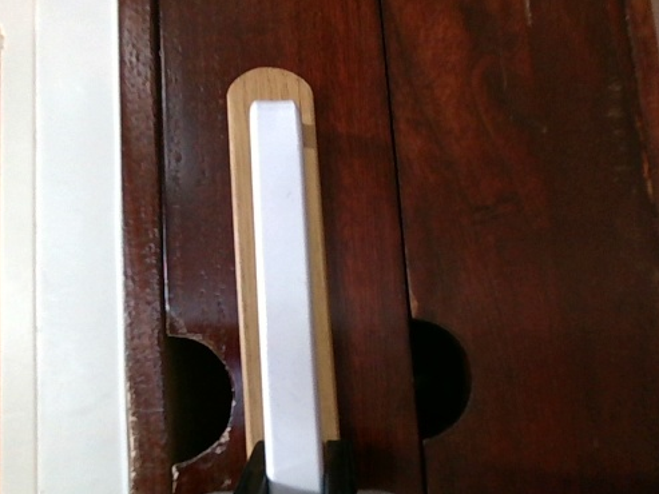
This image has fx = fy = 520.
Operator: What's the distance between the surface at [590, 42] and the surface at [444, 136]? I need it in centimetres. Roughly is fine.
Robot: 7cm.
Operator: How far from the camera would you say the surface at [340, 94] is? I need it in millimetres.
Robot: 184mm.
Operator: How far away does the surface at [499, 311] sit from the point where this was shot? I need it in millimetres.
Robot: 176mm.
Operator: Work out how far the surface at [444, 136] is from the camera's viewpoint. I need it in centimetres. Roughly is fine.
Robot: 18cm.
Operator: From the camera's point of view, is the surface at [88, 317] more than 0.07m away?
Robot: Yes.
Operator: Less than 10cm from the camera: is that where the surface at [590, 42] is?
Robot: No.
